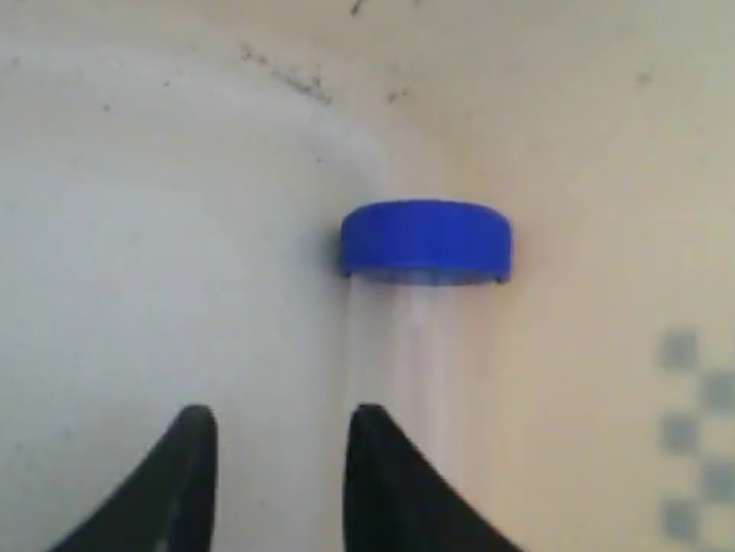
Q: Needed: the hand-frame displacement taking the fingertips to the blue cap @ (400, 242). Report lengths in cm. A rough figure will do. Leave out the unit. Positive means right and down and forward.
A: 2, -3, 3
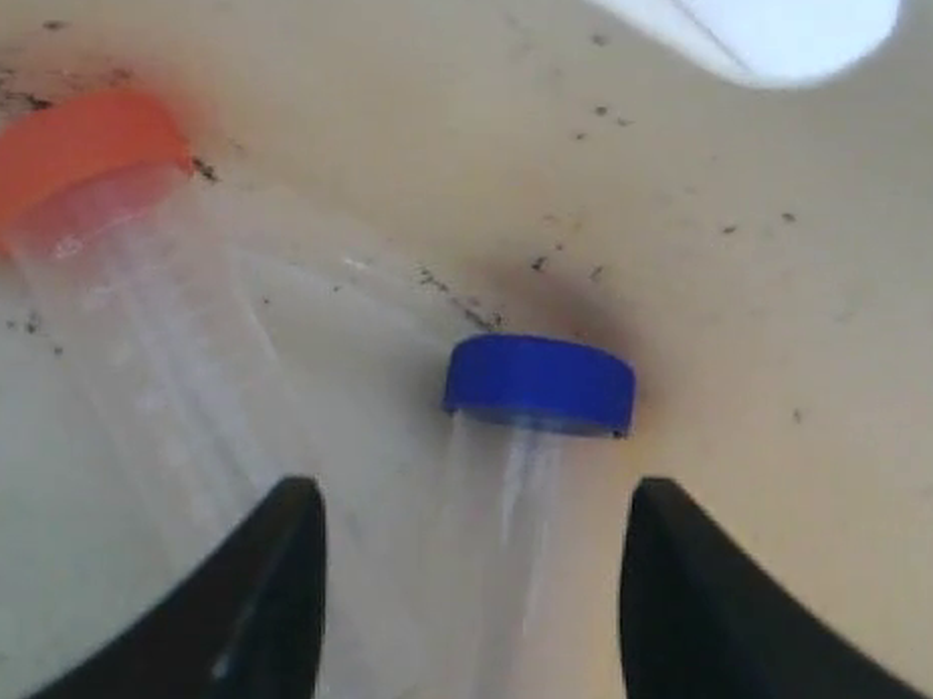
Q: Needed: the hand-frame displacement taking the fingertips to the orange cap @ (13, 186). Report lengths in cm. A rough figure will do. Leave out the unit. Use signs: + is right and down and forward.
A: -7, -3, 5
